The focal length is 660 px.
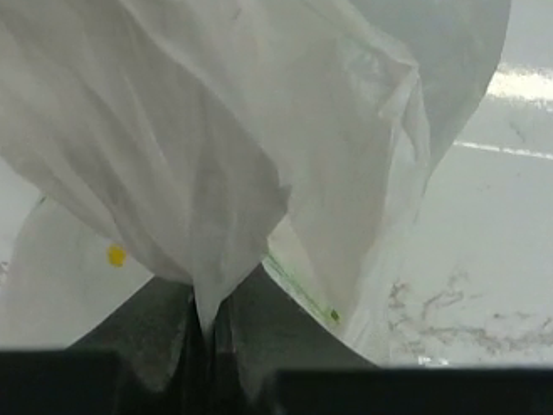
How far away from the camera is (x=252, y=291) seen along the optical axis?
102 mm

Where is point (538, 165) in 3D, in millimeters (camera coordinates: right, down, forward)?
(138, -23, 361)

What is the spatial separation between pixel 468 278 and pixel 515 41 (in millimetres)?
130

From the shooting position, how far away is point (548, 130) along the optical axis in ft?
1.18

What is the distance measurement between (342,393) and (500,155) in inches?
13.77

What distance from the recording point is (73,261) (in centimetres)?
38.3

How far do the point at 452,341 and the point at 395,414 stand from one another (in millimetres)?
349

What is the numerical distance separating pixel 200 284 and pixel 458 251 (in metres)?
0.28

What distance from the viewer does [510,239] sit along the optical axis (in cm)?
36.3

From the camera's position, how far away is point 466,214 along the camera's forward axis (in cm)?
36.4

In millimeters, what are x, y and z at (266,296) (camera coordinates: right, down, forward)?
(-2, 13, 100)

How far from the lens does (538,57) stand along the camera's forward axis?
0.36 metres

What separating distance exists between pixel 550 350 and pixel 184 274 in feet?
1.01

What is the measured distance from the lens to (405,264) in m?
0.37

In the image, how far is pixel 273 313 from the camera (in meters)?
0.09

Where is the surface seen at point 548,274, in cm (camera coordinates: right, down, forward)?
(14.2, 3.4, 36.2)

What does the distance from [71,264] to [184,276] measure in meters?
0.30

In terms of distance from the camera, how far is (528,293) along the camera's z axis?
363 millimetres
